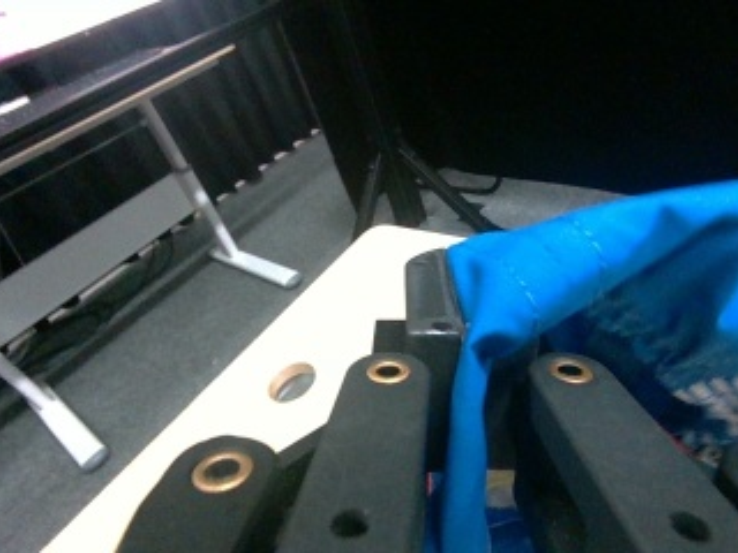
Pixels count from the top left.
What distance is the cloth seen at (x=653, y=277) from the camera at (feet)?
The cloth seen at (x=653, y=277) appears at a camera distance of 0.3 ft.

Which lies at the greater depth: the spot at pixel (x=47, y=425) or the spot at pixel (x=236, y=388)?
Of the spot at pixel (x=47, y=425) and the spot at pixel (x=236, y=388), the more distant from the viewpoint is the spot at pixel (x=47, y=425).

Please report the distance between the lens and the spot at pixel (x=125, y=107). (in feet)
The spot at pixel (x=125, y=107) has a depth from the camera of 3.5 ft.

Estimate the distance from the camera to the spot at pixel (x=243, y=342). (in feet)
Looking through the camera, the spot at pixel (x=243, y=342) is about 5.1 ft away.

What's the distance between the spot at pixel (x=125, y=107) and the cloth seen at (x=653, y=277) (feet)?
A straight line from the spot at pixel (x=125, y=107) to the cloth seen at (x=653, y=277) would be 3.9 ft long.

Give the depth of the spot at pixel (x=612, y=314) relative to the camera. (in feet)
The camera sees the spot at pixel (x=612, y=314) at a depth of 0.3 ft.

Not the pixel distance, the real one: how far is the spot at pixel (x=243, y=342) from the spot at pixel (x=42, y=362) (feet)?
Straight-line distance, the spot at pixel (x=243, y=342) to the spot at pixel (x=42, y=362): 2.5 ft.

